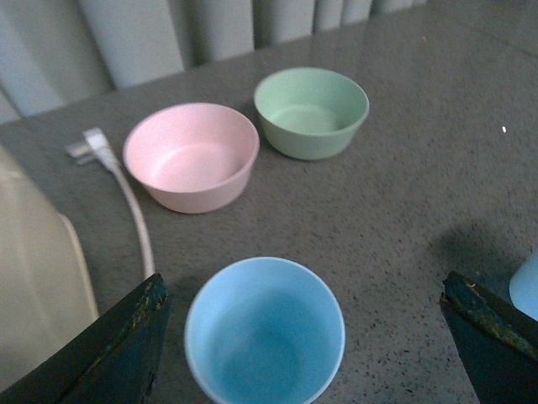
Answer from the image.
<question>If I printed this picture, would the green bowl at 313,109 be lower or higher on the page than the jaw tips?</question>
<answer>In the picture, the green bowl at 313,109 appears higher than the jaw tips.</answer>
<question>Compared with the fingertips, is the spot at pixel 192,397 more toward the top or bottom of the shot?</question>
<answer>The spot at pixel 192,397 is closer to the bottom edge than the fingertips.</answer>
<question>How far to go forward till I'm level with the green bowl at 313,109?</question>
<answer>Estimated 33 cm.</answer>
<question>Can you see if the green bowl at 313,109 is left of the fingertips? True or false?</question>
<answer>false</answer>
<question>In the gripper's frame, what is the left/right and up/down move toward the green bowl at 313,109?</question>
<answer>The gripper should go 4 cm right and 3 cm down.</answer>
